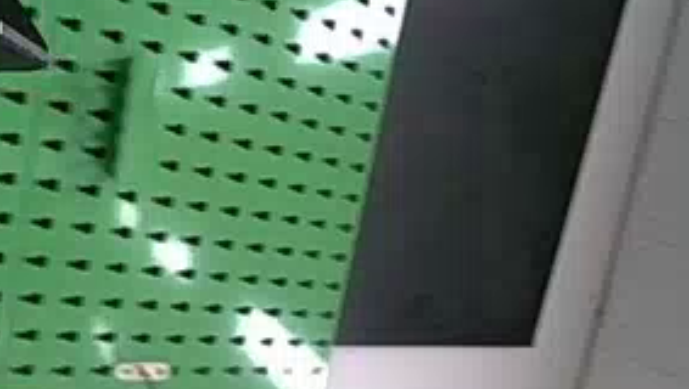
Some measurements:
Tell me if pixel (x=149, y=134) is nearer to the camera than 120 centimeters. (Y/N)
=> Y.
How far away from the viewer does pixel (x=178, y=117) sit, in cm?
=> 70.1
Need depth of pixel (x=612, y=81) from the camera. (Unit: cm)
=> 130.9
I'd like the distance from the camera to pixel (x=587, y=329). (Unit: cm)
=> 140.7
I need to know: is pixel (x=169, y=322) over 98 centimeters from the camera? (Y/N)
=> N.
